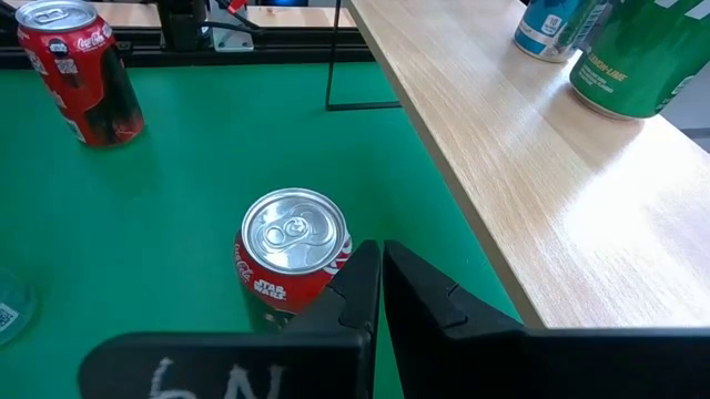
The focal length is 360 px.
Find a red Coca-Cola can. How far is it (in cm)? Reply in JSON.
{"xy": [64, 34], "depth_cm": 28.1}
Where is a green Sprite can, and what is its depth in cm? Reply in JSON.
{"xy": [647, 55], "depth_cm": 21.9}
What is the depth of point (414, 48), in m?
0.286
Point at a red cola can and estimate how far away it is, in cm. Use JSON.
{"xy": [292, 243], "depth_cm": 18.3}
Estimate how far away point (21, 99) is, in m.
0.396
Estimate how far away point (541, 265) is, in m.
0.165
